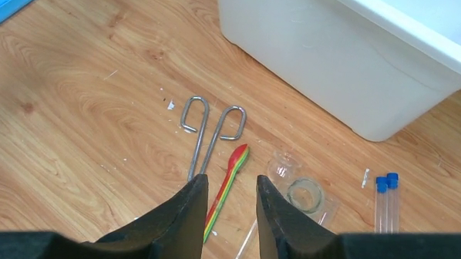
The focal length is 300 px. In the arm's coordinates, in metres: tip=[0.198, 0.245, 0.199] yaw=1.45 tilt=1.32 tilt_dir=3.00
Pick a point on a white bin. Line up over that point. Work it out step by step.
White bin: at (378, 39)
Going straight down, the gripper lands at: (226, 238)
Error right in the image ≈ 0.120 m
Error up in the image ≈ 0.138 m
Image right, in the arm's axes = (cos(yaw), sin(yaw)) = (cos(1.45), sin(1.45)) = (0.121, 0.993)
Image up, in the arm's axes = (-sin(yaw), cos(yaw)) = (-0.993, 0.121)
Move = error right * image right + error up * image up = 0.120 * (0.121, 0.993) + 0.138 * (-0.993, 0.121) = (-0.123, 0.136) m
Goal = tip + move = (0.198, 0.245) + (-0.123, 0.136) = (0.075, 0.381) m
Length of the move = sqrt((-0.123)^2 + 0.136^2) = 0.183 m
Lined up before the move (within 0.02 m)? 0.183 >= 0.02, so no
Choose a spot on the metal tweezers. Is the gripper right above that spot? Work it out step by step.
Metal tweezers: at (189, 128)
Going straight down, the gripper lands at: (226, 238)
Error right in the image ≈ -0.049 m
Error up in the image ≈ 0.128 m
Image right, in the arm's axes = (cos(yaw), sin(yaw)) = (cos(1.45), sin(1.45)) = (0.121, 0.993)
Image up, in the arm's axes = (-sin(yaw), cos(yaw)) = (-0.993, 0.121)
Move = error right * image right + error up * image up = -0.049 * (0.121, 0.993) + 0.128 * (-0.993, 0.121) = (-0.133, -0.033) m
Goal = tip + move = (0.198, 0.245) + (-0.133, -0.033) = (0.065, 0.212) m
Length of the move = sqrt((-0.133)^2 + (-0.033)^2) = 0.137 m
Lined up (within 0.02 m)? 0.137 >= 0.02, so no
